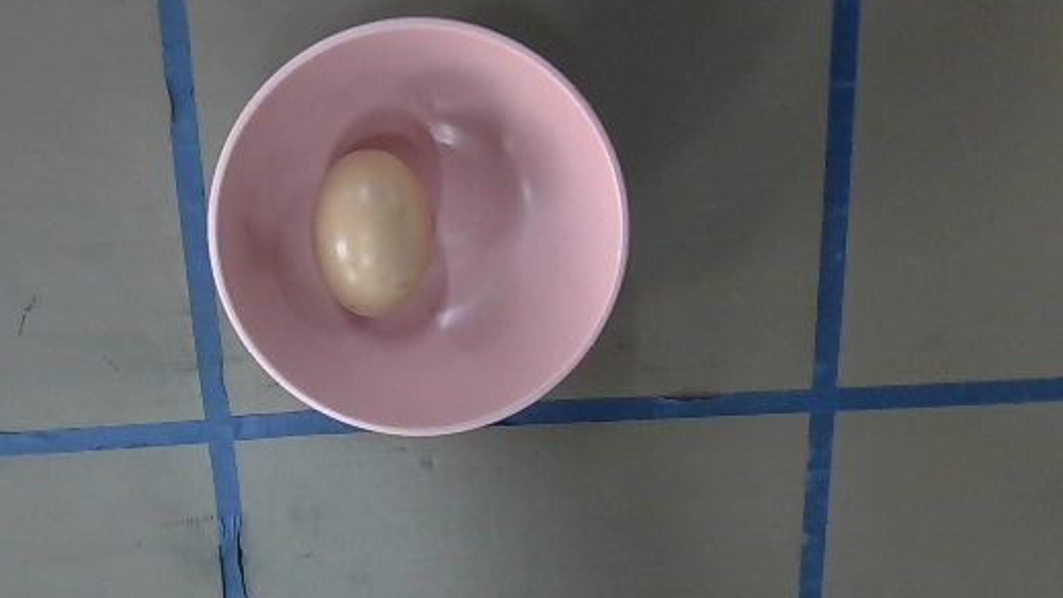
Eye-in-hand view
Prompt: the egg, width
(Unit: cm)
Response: Approximately 4.2cm

